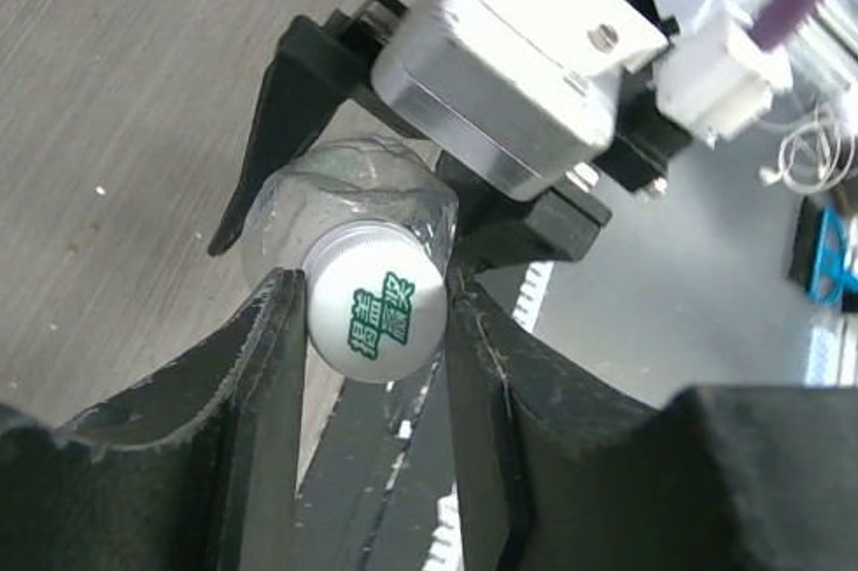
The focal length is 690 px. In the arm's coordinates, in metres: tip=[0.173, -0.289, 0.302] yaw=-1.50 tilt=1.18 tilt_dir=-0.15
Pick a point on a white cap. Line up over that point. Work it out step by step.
White cap: at (375, 288)
Where the gripper would land: (374, 280)
Offset right in the image ≈ -0.002 m
Offset up in the image ≈ -0.002 m
Image right, in the arm's axes = (cos(yaw), sin(yaw)) = (cos(-1.50), sin(-1.50)) = (0.071, -0.997)
Image up, in the arm's axes = (-sin(yaw), cos(yaw)) = (0.997, 0.071)
Move = offset right × image right + offset up × image up = -0.002 × (0.071, -0.997) + (-0.002) × (0.997, 0.071) = (-0.002, 0.002) m
Goal = tip + move = (0.173, -0.289) + (-0.002, 0.002) = (0.171, -0.287) m
Distance to move = √((-0.002)² + 0.002²) = 0.003 m
Lined up before moving (within 0.02 m)? 0.003 < 0.02, so yes
